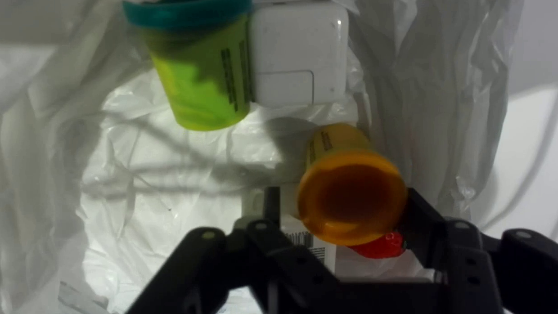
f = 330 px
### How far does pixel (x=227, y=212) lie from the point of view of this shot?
8.3 inches

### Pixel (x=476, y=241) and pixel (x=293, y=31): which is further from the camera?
pixel (x=293, y=31)

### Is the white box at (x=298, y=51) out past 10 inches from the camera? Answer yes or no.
no

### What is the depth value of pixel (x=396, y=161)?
7.4 inches

